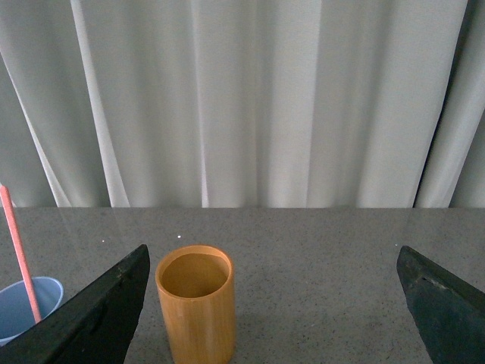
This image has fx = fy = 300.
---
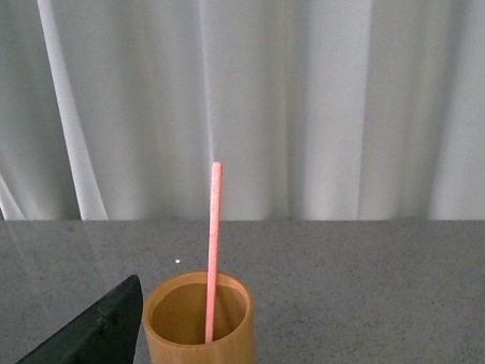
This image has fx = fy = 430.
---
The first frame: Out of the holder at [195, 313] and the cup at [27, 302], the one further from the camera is the cup.
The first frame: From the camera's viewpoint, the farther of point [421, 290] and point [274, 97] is point [274, 97].
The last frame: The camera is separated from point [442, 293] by 488 millimetres.
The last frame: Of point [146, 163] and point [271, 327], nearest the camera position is point [271, 327].
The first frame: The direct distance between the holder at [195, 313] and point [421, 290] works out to 244 millimetres.
